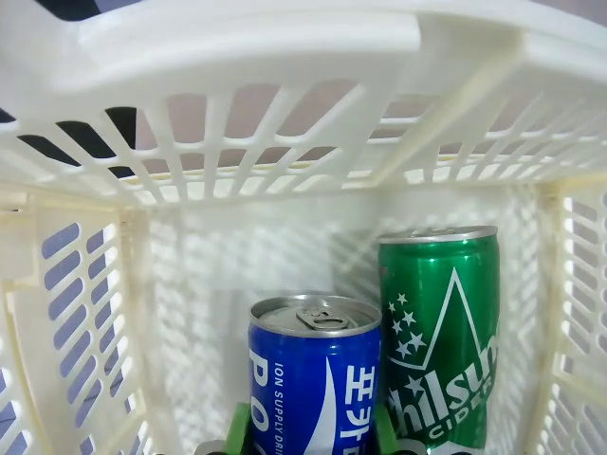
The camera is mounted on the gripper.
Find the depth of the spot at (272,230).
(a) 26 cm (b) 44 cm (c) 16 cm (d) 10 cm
c
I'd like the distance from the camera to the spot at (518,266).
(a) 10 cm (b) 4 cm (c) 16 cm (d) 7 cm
c
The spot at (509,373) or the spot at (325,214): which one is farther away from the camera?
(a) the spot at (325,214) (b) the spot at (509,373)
b
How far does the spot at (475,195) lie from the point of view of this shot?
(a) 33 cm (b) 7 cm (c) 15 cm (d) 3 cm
c
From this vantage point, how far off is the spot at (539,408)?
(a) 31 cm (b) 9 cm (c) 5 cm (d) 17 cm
d
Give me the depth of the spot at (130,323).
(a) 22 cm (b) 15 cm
b
